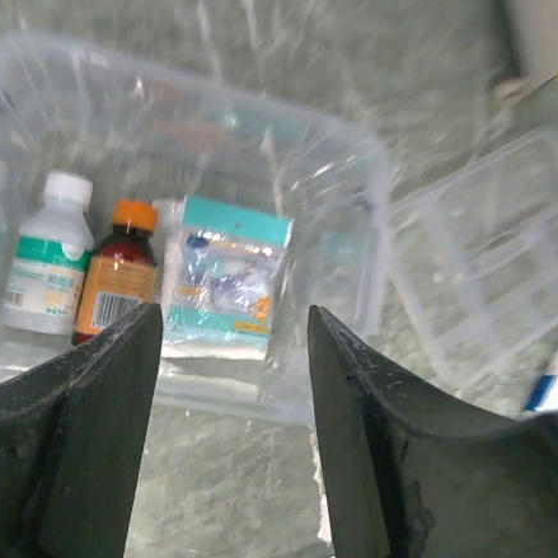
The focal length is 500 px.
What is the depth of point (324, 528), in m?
0.379
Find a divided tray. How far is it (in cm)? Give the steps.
Location: (510, 247)
Opposite edges: (455, 173), (542, 337)
Size in the image = sqrt((542 - 455)^2 + (337 - 173)^2) = 186 px
Real size: about 16.8 cm
Depth = focal length * real size / size in the image = 500 * 16.8 / 186 = 45.2 cm
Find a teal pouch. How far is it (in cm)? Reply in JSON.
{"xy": [224, 272], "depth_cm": 34.3}
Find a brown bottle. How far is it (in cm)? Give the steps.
Location: (116, 281)
Opposite edges: (88, 268), (154, 284)
Size in the image = sqrt((154 - 88)^2 + (284 - 268)^2) = 68 px
Real size: about 4.2 cm
Depth = focal length * real size / size in the image = 500 * 4.2 / 68 = 30.9 cm
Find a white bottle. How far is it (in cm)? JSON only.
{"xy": [40, 253], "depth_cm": 29.9}
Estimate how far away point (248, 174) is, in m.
0.384
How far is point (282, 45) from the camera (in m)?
0.402
